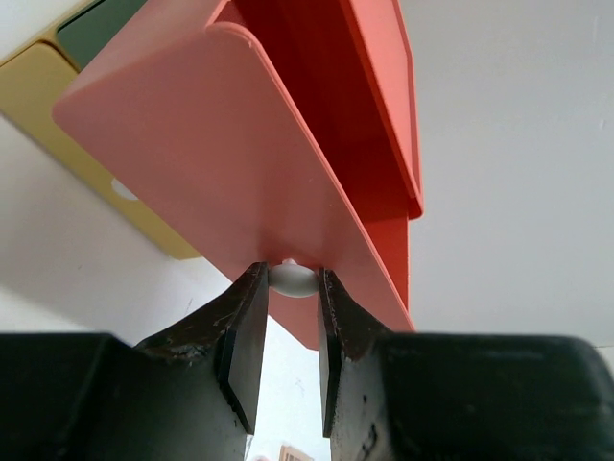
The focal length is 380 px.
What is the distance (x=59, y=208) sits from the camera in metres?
0.255

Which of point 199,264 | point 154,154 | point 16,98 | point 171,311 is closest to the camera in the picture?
point 154,154

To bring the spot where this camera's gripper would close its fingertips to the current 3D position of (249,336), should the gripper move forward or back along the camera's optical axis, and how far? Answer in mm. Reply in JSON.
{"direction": "back", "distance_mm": 45}

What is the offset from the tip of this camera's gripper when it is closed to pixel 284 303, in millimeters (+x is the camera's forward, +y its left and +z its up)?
(19, 4, -14)

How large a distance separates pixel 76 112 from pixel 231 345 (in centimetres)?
7.5

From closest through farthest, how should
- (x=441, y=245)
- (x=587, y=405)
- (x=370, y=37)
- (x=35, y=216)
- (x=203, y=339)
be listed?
1. (x=587, y=405)
2. (x=203, y=339)
3. (x=370, y=37)
4. (x=35, y=216)
5. (x=441, y=245)

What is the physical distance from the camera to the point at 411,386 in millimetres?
35

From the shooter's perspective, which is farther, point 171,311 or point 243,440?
point 171,311

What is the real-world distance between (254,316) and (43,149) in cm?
23.0

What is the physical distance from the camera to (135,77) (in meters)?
0.088

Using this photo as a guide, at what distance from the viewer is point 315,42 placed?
248 mm

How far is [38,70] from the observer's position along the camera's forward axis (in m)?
0.203

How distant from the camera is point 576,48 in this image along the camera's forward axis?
432 mm

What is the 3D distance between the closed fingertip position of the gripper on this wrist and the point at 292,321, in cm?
4.4

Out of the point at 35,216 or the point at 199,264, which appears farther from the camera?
the point at 199,264

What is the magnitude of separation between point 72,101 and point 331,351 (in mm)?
90

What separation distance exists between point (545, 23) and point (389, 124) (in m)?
0.360

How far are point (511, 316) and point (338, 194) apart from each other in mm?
917

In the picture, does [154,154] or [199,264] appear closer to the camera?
[154,154]

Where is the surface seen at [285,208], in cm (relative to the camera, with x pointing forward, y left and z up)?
(11.9, 0.7, 0.8)

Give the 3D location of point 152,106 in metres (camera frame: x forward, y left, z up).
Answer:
(0.093, 0.039, 0.032)

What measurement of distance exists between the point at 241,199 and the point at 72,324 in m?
0.203

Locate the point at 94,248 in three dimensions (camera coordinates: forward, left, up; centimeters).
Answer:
(27.4, 15.6, -1.0)

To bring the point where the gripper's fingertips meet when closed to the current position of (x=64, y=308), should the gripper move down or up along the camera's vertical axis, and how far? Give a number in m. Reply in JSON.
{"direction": "down", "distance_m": 0.033}

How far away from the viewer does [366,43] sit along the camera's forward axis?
17.0 cm

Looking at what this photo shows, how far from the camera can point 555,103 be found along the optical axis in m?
0.483

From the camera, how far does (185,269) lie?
0.356 metres
